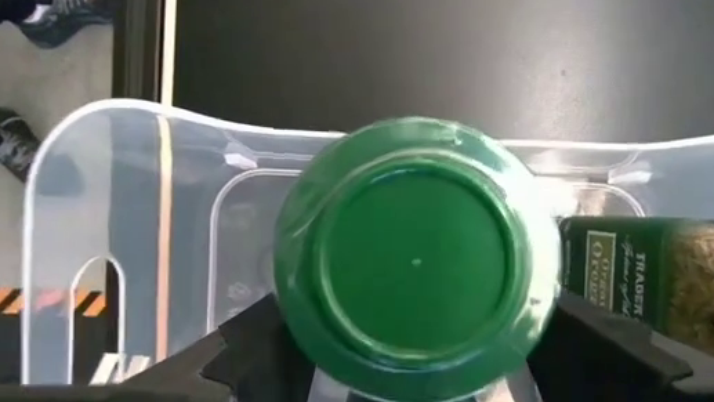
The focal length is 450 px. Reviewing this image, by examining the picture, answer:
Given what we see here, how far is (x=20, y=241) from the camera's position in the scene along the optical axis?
108.1 cm

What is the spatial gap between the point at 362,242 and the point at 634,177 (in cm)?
14.9

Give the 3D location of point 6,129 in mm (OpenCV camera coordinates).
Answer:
(-759, -155, 1000)

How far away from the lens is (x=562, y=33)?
0.175 meters

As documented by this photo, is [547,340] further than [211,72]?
No

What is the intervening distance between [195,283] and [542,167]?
0.150 meters

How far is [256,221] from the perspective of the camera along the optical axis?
0.612 feet

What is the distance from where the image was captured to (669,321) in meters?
0.096

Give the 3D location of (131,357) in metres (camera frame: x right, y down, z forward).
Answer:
(-0.097, 0.067, 0.193)

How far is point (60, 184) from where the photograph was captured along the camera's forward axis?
0.362ft

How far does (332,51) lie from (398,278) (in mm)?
139

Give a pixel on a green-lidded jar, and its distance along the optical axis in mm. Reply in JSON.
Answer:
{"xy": [413, 260], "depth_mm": 67}

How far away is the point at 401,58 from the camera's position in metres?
0.182

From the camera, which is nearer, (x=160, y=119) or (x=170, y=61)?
(x=160, y=119)

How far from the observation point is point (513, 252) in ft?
0.216

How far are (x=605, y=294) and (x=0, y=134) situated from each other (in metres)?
1.202

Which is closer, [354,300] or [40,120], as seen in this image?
[354,300]

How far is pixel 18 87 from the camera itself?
1080 mm

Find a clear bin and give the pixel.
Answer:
[112,213]
